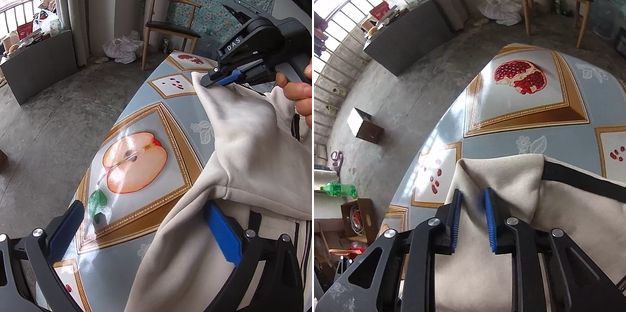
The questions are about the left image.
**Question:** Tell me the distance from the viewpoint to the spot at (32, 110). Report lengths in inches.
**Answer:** 27.4 in

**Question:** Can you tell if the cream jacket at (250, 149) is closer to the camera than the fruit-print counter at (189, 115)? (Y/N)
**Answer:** Y

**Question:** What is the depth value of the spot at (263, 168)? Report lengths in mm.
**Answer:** 118 mm

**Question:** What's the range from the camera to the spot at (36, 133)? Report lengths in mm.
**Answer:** 624 mm

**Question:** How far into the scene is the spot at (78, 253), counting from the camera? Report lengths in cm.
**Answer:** 9.1 cm

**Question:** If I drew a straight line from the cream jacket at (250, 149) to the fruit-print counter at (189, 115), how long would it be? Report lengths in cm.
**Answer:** 8.2 cm

